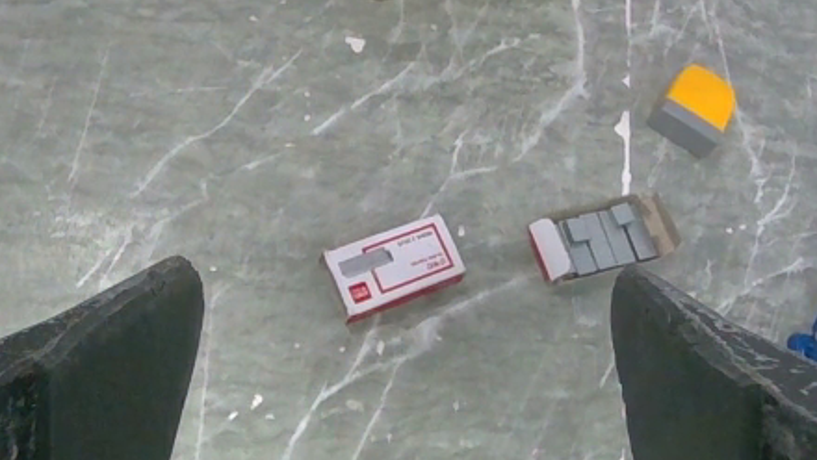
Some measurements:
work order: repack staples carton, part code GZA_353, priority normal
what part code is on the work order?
GZA_353

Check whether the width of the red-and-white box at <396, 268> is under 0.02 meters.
No

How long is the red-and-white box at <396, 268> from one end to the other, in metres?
0.068

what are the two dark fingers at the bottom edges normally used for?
they're gripper fingers, used for grabbing and holding things.

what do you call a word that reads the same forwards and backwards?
it's called a palindrome.

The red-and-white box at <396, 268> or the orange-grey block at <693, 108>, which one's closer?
red-and-white box

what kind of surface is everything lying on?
a grey-green, marble-look surface with white veins

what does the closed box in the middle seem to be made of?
thin printed cardboard

